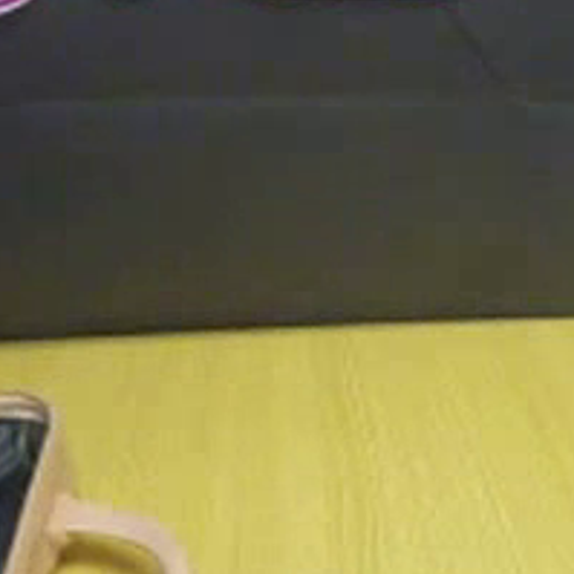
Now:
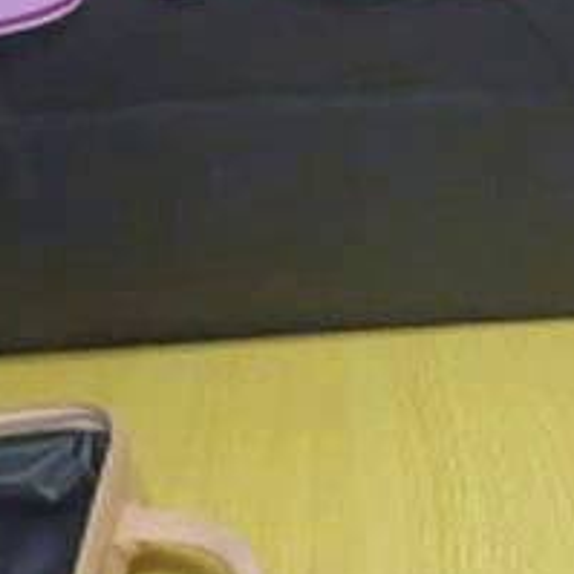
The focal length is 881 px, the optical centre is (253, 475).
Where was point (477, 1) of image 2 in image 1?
[416, 8]
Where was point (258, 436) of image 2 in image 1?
[181, 430]
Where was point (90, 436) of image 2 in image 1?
[27, 425]
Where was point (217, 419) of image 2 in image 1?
[144, 412]
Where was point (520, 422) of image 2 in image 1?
[440, 420]
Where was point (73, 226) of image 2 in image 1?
[7, 219]
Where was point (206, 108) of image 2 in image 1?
[145, 106]
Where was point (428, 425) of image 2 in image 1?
[349, 421]
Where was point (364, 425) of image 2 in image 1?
[286, 420]
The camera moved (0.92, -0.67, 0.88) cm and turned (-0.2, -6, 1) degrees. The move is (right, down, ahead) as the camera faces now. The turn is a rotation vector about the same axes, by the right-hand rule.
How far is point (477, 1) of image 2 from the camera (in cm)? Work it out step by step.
In image 1: (416, 8)
Lens distortion: too large to triangulate
Estimated depth ≈ 40.7 cm
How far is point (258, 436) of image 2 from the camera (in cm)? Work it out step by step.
In image 1: (181, 430)
Lens distortion: too large to triangulate
Estimated depth ≈ 53.3 cm
